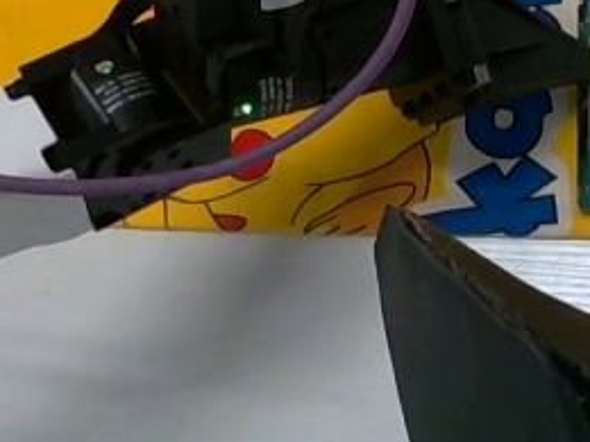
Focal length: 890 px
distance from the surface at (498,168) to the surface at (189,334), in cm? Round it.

21 cm

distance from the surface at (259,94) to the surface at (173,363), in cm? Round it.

22 cm

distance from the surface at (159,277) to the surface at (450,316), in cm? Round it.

48 cm

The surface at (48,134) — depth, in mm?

380 mm

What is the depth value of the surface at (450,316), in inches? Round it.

5 in

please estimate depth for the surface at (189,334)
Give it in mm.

566 mm

